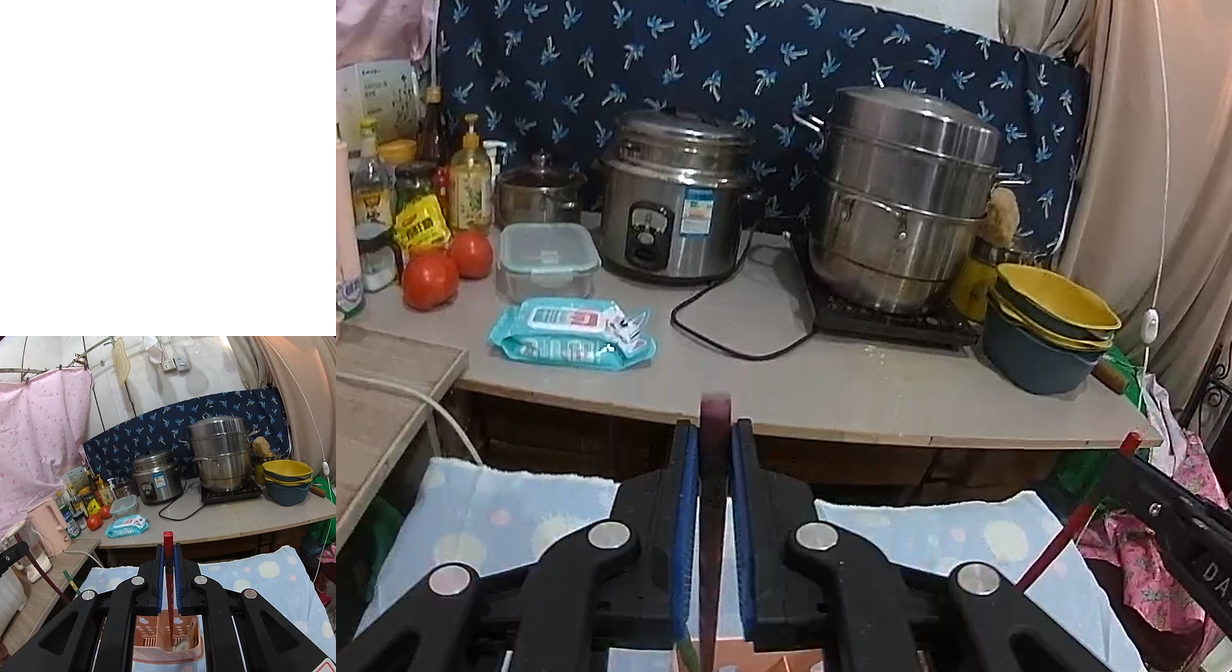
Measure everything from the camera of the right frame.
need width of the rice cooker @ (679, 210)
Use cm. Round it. 22
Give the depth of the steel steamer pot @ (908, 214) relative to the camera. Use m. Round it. 0.69
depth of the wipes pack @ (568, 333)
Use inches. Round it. 24
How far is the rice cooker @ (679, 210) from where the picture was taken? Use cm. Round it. 78
